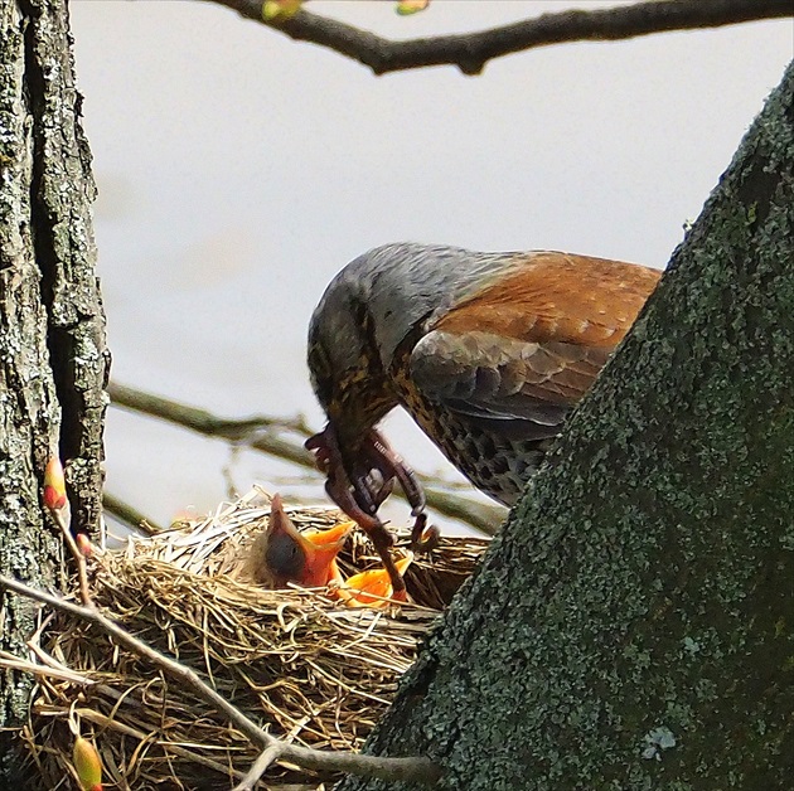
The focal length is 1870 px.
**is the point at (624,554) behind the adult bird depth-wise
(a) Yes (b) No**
b

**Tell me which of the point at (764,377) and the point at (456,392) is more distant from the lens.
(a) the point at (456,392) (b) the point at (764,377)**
a

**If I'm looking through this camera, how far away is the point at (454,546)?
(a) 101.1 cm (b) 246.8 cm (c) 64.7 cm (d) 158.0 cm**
c

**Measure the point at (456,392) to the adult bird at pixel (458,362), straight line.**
1.0 cm

